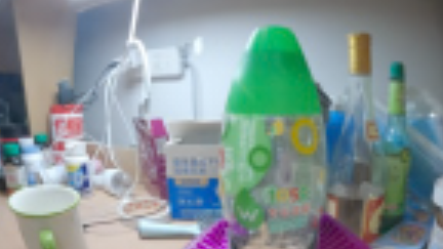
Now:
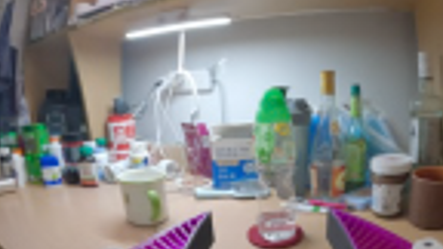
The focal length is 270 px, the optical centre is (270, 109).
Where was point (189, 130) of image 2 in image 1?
[141, 129]
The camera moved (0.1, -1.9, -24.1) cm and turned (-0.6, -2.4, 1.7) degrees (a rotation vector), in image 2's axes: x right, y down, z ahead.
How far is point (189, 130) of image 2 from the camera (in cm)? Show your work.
Match in image 1: (141, 129)
Lens distortion: too large to triangulate
Depth ≈ 72.4 cm
